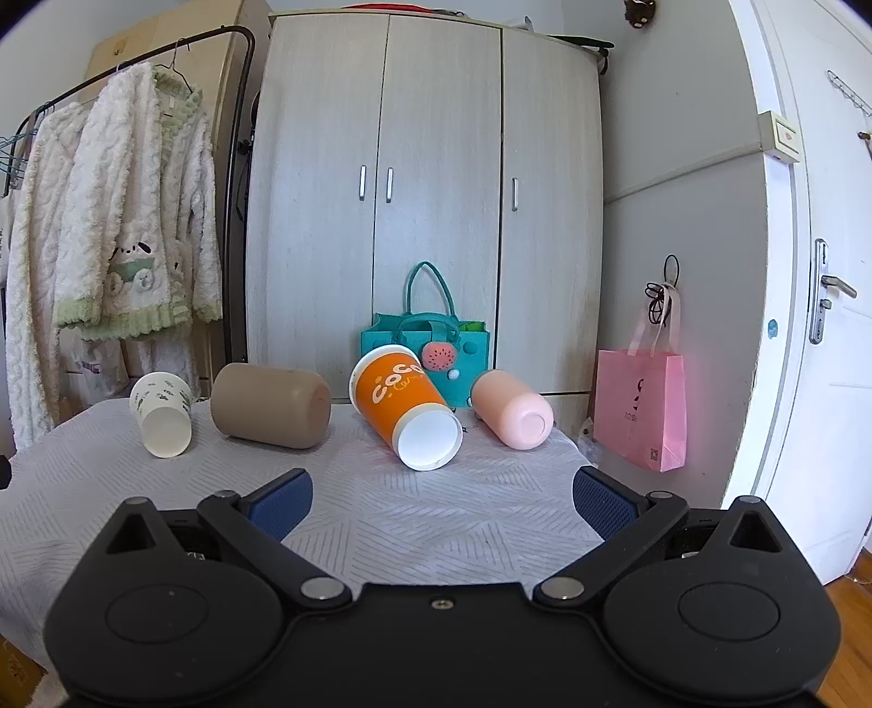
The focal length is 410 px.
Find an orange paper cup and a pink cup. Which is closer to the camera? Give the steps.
Orange paper cup: at (406, 406), depth: about 33.9 cm
Pink cup: at (512, 409), depth: about 37.9 cm
Depths: 33.9 < 37.9
Answer: orange paper cup
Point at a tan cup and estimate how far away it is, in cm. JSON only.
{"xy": [270, 406], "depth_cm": 33.8}
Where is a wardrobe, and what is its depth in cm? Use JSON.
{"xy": [430, 190], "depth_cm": 101.3}
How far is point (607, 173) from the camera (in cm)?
111.7
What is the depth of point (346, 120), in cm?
91.6
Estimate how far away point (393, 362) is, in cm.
40.1
